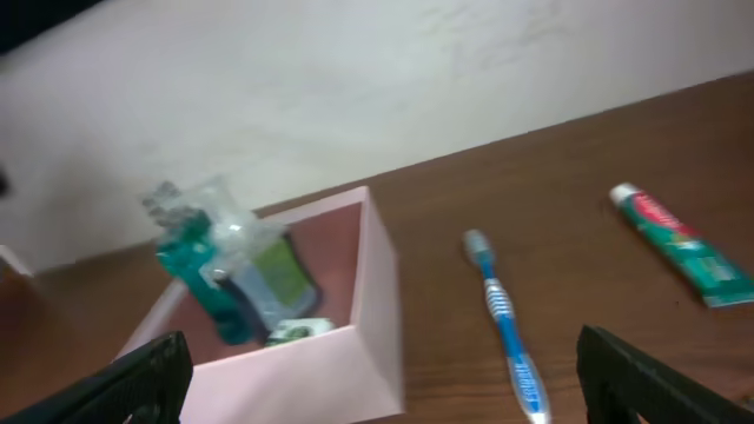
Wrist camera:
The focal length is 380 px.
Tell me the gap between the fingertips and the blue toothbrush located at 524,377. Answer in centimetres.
19.7 centimetres.
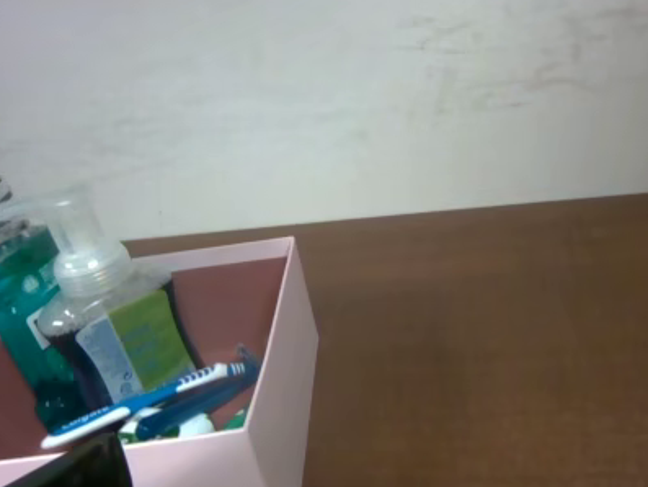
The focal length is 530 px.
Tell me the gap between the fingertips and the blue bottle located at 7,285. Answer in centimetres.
31.6 centimetres.
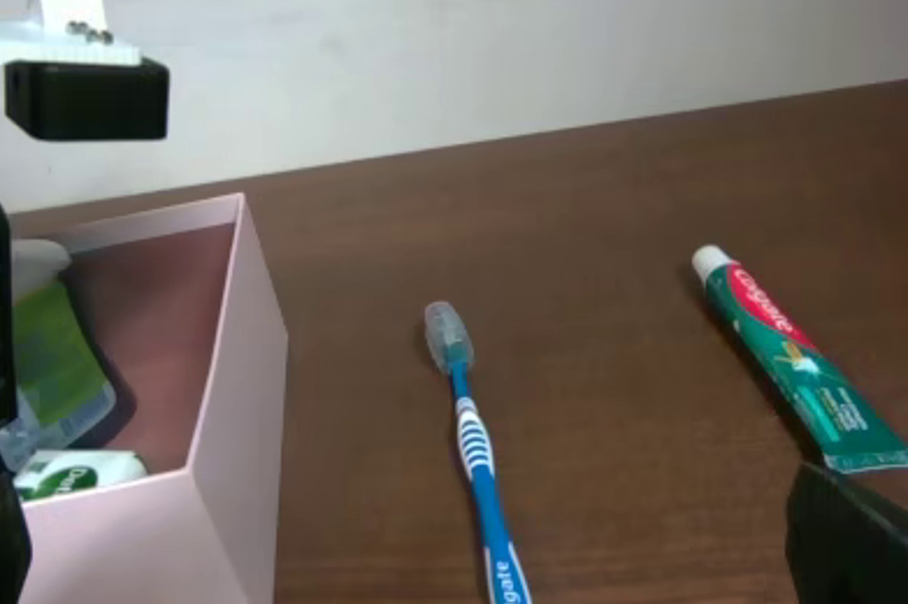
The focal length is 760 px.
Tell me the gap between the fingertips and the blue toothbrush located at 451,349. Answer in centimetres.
27.7 centimetres.
